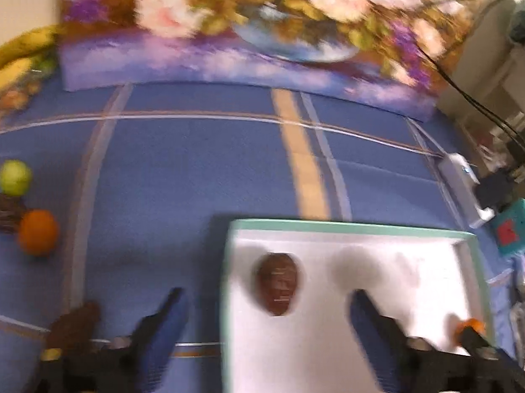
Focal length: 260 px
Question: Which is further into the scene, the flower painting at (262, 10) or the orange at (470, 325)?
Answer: the flower painting

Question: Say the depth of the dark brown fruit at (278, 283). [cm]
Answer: 17.0 cm

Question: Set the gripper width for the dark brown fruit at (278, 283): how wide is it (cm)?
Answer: 3.3 cm

